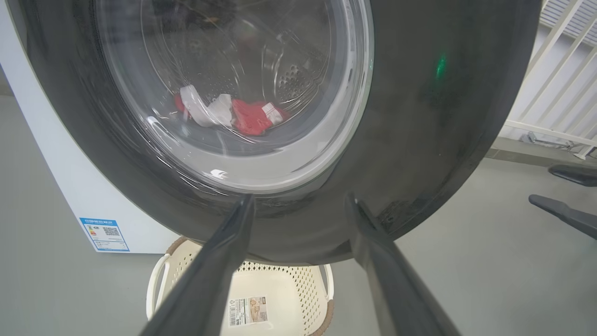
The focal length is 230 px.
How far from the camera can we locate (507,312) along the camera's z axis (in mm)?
578

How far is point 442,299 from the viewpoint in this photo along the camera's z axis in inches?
22.68

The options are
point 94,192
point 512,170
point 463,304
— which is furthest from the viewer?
point 512,170

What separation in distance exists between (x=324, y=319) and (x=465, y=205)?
88.9 cm

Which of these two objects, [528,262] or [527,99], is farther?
[527,99]

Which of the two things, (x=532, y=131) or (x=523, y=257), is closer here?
(x=523, y=257)

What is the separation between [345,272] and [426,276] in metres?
0.243

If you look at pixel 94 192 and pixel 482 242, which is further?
pixel 482 242

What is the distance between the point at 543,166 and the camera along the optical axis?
1404mm

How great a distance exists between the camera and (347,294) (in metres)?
0.552

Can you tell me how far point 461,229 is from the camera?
0.823m

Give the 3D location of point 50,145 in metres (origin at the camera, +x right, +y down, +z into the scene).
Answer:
(-0.390, -0.032, 0.339)

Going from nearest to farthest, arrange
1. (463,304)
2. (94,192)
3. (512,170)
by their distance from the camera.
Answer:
1. (94,192)
2. (463,304)
3. (512,170)

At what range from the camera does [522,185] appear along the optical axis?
3.811 ft

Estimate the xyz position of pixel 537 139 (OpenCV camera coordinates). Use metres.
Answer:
(1.715, -0.188, 1.511)

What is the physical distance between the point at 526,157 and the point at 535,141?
11.47 inches

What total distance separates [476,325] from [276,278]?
0.517m

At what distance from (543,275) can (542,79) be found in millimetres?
1202

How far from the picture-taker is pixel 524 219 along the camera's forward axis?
940 millimetres

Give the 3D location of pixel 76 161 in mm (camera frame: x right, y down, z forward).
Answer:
(-364, -6, 360)

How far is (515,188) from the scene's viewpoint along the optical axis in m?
1.128

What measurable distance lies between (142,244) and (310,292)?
384 mm

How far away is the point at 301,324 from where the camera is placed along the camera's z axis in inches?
17.99
